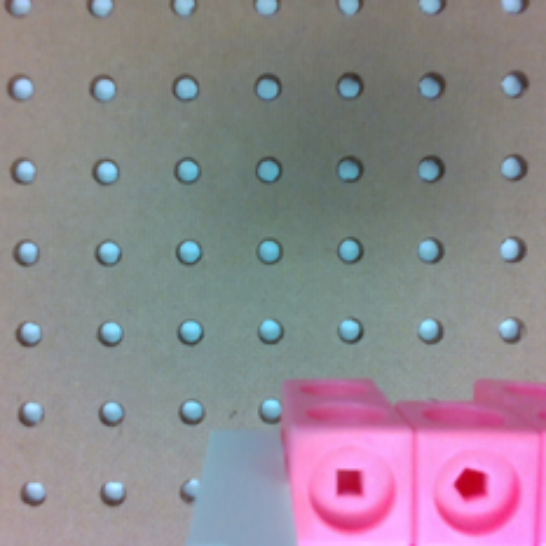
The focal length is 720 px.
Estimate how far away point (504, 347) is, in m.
0.21
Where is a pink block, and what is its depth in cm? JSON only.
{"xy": [483, 507], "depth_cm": 9.7}
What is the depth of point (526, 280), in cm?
20.9
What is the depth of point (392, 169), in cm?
20.7
